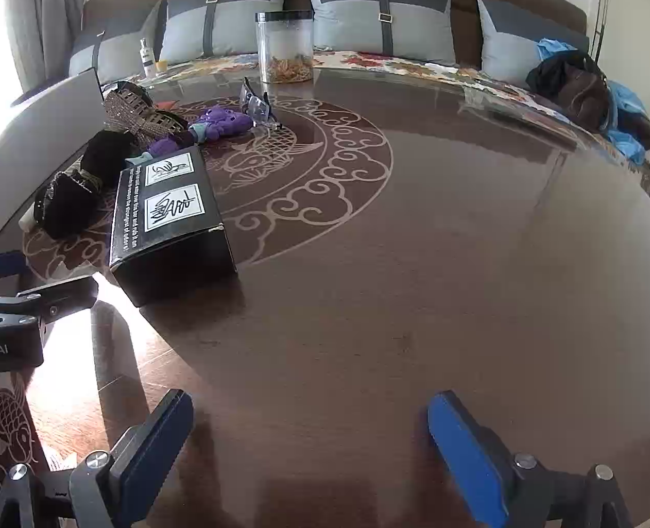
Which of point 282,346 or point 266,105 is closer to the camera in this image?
point 282,346

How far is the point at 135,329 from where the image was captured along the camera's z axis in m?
0.132

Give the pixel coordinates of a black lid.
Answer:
(285,16)

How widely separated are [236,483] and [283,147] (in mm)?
240

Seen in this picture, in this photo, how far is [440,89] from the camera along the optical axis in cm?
43.1

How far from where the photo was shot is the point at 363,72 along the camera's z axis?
476 millimetres

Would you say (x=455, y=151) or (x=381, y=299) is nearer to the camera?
(x=381, y=299)

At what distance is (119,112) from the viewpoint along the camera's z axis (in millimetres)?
211

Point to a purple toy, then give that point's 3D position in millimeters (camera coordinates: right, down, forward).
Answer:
[221, 122], at (-92, -132, 260)

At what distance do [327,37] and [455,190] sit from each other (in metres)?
1.100

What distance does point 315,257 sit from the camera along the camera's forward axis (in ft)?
0.542

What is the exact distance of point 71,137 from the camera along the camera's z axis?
0.291 metres

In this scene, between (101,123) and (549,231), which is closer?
(549,231)

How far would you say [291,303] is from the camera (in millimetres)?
145

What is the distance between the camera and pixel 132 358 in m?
0.121

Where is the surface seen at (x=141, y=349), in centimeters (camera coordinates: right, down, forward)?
(-8.5, 3.7, 12.5)

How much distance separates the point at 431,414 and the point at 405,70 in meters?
0.973

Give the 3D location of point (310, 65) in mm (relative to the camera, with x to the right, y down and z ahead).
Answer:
(-17, -304, 414)

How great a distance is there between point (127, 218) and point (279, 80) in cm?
37.0
